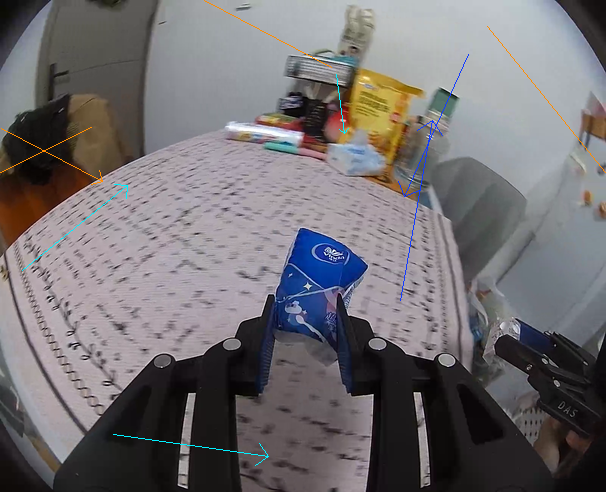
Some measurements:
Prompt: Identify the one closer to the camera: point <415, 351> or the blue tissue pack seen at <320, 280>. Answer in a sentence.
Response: The nearer one is the blue tissue pack seen at <320, 280>.

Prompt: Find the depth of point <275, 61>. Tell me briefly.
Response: Roughly 33.3 inches from the viewpoint.

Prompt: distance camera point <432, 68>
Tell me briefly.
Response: Looks like 24.9 inches.

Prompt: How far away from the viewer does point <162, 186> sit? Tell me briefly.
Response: Approximately 13.3 inches.

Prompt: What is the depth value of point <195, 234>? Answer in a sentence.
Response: I'd say 10.8 inches.

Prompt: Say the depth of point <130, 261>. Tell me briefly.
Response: About 8.4 inches.

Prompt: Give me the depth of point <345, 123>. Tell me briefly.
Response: 25.8 inches from the camera.

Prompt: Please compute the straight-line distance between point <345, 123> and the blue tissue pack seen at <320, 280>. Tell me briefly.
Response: ~26.7 inches

